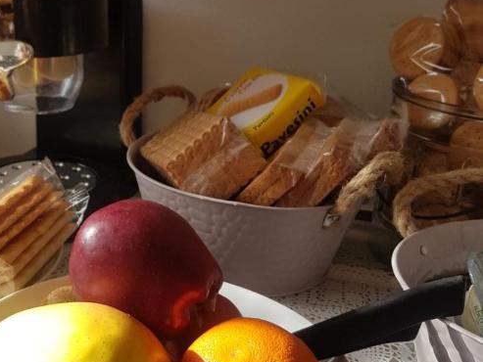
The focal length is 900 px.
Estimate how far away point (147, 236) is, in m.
0.479
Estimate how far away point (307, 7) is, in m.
0.759
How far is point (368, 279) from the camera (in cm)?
67.1
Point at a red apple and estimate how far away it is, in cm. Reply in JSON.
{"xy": [144, 265], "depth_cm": 47.1}
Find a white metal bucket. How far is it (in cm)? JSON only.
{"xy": [253, 234], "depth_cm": 60.3}
